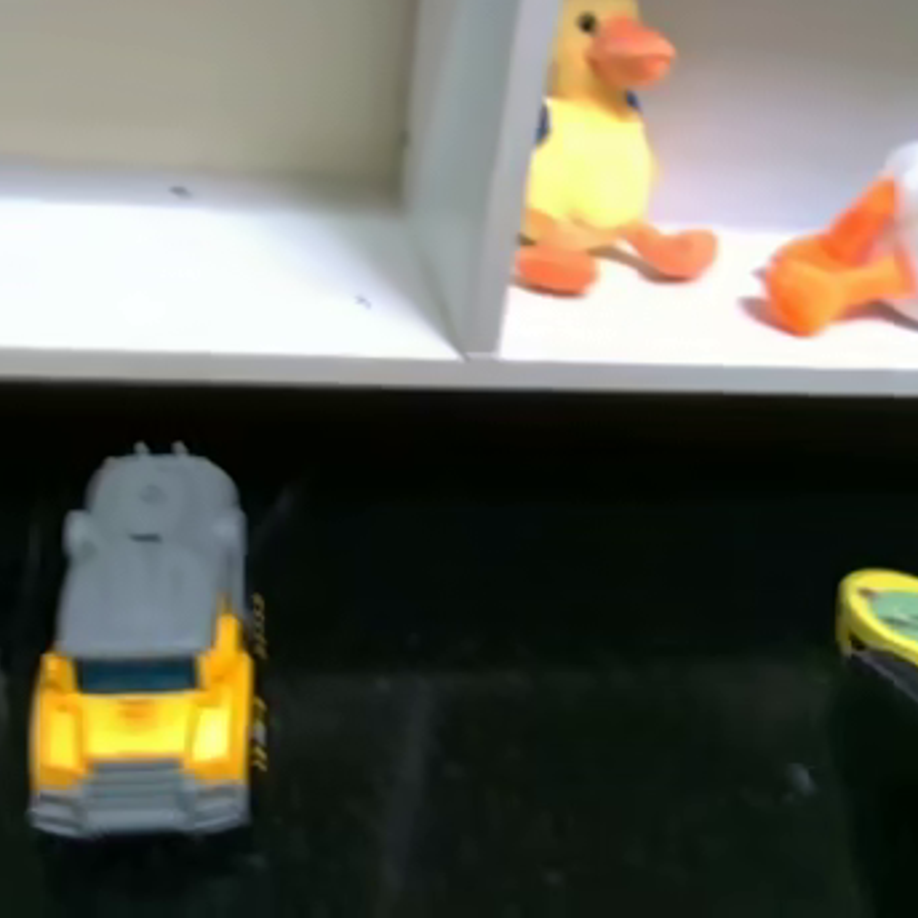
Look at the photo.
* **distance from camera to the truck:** 225 millimeters
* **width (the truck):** 54 millimeters
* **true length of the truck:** 108 millimeters
